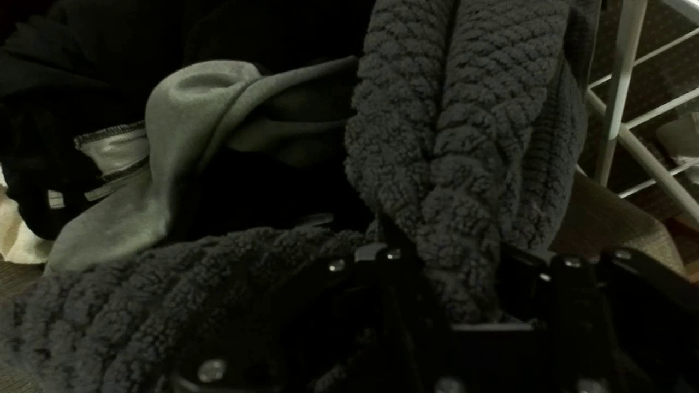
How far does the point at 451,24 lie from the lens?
167 mm

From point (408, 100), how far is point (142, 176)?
246 mm

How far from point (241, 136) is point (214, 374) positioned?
7.83 inches

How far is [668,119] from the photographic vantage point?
98.3cm

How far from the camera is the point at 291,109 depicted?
0.861ft

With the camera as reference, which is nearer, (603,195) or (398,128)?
(398,128)

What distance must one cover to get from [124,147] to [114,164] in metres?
0.015

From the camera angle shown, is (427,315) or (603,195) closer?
(427,315)

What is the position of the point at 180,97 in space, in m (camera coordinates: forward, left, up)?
(0.250, 0.107, 0.063)

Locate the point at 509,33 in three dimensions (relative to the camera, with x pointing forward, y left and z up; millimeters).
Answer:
(150, -59, 62)

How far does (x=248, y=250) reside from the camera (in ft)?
0.495

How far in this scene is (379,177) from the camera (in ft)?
0.475

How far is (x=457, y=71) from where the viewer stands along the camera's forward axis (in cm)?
15.0

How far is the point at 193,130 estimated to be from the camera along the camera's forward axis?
25.1 cm

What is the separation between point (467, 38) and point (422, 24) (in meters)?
0.019

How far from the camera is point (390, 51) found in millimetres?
159

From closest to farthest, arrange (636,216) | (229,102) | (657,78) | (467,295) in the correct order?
(467,295) < (229,102) < (636,216) < (657,78)

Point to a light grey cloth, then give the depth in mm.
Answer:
(185, 109), 249 mm
